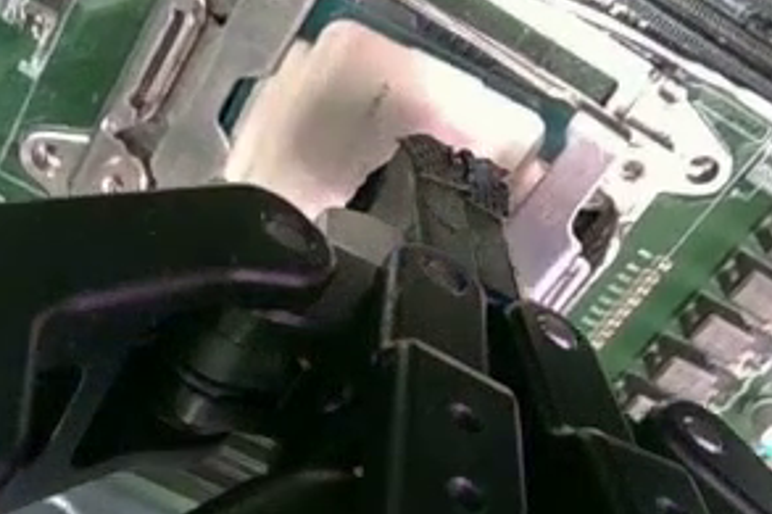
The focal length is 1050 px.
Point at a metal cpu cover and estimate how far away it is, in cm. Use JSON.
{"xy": [256, 80], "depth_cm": 16.1}
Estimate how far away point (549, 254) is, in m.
0.17
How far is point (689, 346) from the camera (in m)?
0.19
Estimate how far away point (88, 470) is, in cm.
9.8
